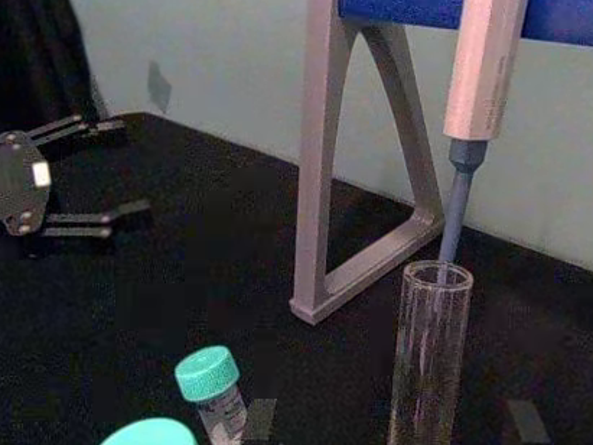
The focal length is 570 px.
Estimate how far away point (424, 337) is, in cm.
14.5
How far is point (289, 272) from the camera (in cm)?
46.7
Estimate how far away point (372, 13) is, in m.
0.315
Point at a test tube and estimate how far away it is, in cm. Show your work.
Position in the image: (435, 286)
Endpoints: (393, 394), (456, 400)
Size in the image = sqrt((456 - 393)**2 + (400 - 394)**2) = 63 px
Real size ~ 1.7 cm
Distance = focal length * real size / size in the image = 570 * 1.7 / 63 = 15.4 cm
